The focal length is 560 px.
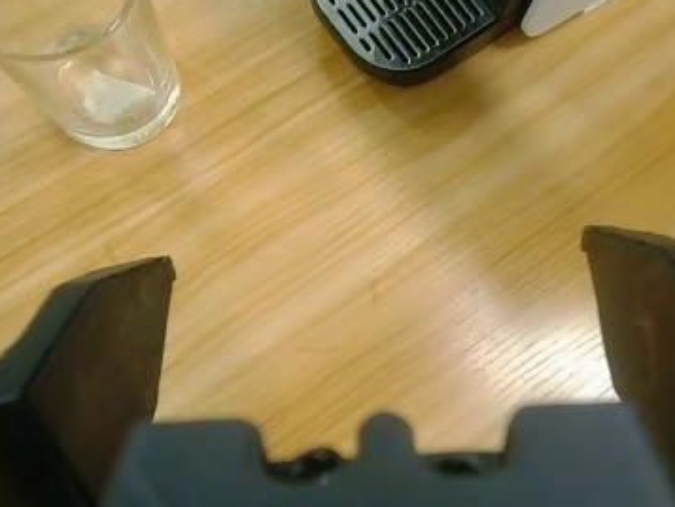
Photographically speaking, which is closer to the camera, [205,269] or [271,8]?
[205,269]

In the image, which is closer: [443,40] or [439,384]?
[439,384]

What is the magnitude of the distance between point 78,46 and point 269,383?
0.160 metres

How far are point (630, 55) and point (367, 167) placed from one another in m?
0.171

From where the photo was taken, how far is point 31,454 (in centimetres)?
7.7

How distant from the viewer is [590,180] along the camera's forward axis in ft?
1.005

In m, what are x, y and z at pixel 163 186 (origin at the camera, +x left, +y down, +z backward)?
(0.088, -0.033, -0.293)

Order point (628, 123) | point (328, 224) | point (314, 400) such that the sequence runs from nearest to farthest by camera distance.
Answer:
point (314, 400)
point (328, 224)
point (628, 123)

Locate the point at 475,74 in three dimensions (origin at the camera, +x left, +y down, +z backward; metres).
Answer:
(-0.077, -0.099, -0.319)

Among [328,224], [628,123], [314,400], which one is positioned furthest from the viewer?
[628,123]

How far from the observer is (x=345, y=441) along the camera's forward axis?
26.5cm

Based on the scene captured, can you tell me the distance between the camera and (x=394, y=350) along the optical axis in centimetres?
27.8

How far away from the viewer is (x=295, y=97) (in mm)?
310

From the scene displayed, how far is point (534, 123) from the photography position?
1.028 ft

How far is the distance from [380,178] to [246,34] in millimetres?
107

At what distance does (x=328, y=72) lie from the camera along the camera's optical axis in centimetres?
31.4

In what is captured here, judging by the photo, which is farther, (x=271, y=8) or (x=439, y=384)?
(x=271, y=8)

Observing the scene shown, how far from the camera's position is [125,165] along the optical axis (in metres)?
0.295

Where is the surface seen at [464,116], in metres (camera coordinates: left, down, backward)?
(-0.070, -0.075, -0.312)

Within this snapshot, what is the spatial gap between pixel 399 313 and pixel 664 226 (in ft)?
0.513

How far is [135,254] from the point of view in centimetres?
28.4

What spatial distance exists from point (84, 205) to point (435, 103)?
0.190m

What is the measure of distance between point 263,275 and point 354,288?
4.6 cm
